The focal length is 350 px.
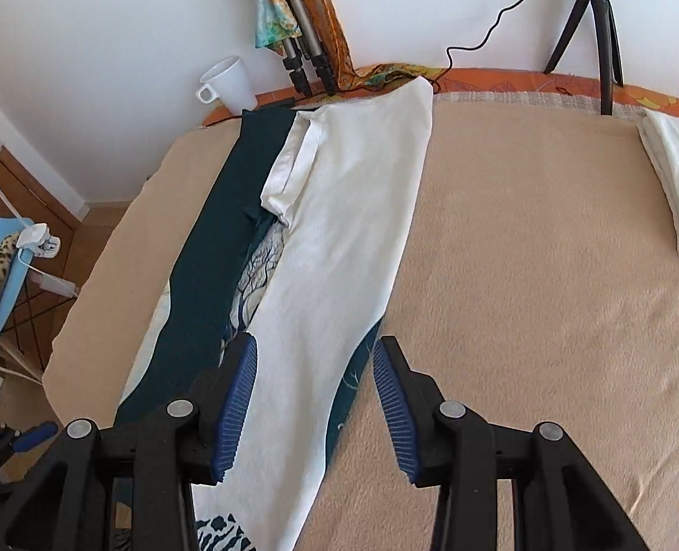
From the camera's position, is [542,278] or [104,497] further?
[542,278]

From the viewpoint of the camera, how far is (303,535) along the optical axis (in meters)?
0.20

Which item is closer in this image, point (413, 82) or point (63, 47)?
point (413, 82)

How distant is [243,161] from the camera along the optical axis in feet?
1.48

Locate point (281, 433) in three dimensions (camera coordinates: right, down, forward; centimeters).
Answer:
(-4.3, 12.2, 24.4)

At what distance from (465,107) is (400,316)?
0.29 m

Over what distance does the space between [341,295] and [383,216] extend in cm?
9.0

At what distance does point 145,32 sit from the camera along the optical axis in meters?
0.48

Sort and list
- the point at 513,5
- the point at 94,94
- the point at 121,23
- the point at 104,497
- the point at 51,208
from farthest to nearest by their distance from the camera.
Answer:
1. the point at 51,208
2. the point at 94,94
3. the point at 121,23
4. the point at 513,5
5. the point at 104,497

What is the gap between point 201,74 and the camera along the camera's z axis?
57.4 cm

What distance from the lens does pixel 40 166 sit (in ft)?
3.60

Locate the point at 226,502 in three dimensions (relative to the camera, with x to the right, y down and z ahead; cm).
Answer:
(-8.5, 18.5, 22.2)

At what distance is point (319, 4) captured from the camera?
14.73 inches

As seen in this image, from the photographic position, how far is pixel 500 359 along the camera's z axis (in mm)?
225

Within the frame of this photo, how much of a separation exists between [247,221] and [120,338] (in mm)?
222

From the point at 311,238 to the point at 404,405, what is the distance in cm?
27.1

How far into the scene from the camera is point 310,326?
28.7cm

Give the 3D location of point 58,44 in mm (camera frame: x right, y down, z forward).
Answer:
(-720, -596, 511)

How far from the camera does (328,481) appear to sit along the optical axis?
215 mm

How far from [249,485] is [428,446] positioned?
8.72 inches

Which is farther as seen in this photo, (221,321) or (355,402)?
(221,321)

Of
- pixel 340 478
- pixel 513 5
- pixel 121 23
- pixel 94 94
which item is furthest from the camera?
pixel 94 94

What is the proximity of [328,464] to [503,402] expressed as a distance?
0.13 metres
